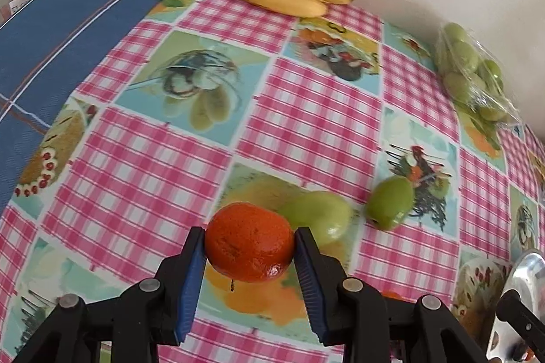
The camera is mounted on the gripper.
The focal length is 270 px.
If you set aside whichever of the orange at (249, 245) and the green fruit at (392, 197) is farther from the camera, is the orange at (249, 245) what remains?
yes

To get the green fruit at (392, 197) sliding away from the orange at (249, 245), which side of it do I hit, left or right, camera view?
left

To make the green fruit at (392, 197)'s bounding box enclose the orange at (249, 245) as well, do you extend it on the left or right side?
left

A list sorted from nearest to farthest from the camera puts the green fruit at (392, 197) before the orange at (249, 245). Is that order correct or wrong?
wrong

